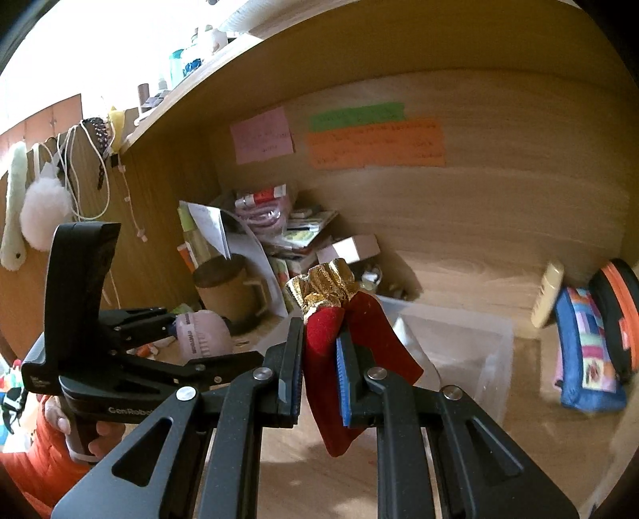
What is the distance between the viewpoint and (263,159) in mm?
402

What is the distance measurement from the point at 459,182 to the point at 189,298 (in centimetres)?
51.6

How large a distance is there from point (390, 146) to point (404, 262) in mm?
176

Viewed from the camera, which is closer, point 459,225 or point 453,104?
point 453,104

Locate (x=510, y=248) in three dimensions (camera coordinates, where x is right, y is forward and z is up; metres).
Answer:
(0.265, 0.258, 0.022)

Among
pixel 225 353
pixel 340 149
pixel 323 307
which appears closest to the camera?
pixel 323 307

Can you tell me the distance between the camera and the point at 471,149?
0.232m

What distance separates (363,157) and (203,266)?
0.972 feet

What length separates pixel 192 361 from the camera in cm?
12.4

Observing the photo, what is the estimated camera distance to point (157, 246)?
1.279ft

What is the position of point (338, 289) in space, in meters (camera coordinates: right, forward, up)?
(0.012, 0.128, -0.013)

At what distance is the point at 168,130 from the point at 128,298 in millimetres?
297

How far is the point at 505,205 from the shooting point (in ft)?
0.781

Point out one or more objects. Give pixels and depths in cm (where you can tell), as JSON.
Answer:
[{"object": "orange-rimmed black case", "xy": [619, 311]}, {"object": "red drawstring pouch", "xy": [324, 351], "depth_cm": 9.8}, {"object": "blue pencil case", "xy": [587, 351]}]

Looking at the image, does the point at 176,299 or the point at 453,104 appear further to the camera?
the point at 176,299

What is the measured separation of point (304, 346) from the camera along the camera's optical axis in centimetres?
10.2

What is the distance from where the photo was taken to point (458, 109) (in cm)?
21.4

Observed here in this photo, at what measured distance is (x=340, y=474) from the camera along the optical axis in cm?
16.8
